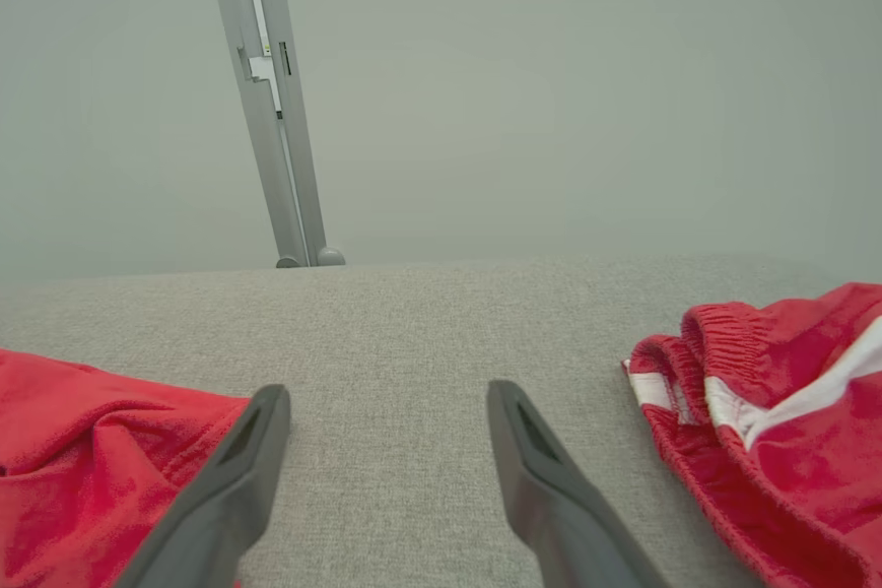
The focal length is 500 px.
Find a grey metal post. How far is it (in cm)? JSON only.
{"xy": [274, 127], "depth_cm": 63.2}
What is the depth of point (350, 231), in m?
0.712
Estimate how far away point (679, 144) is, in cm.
59.1
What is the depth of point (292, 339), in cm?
31.3
